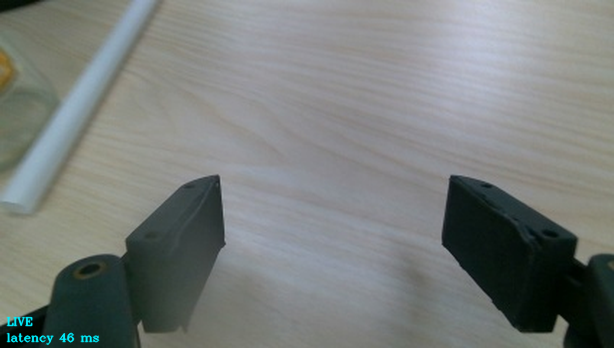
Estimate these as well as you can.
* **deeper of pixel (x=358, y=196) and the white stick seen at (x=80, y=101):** The white stick seen at (x=80, y=101)
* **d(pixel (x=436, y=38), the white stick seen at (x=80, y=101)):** 0.204 metres
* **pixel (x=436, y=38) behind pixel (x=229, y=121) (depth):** 0.033 metres
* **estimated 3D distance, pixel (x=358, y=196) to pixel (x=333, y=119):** 0.044 metres
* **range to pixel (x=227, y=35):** 0.193 metres
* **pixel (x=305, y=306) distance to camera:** 0.115 metres
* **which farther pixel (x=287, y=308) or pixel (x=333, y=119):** Pixel (x=333, y=119)
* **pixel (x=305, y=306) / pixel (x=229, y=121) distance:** 0.095 metres
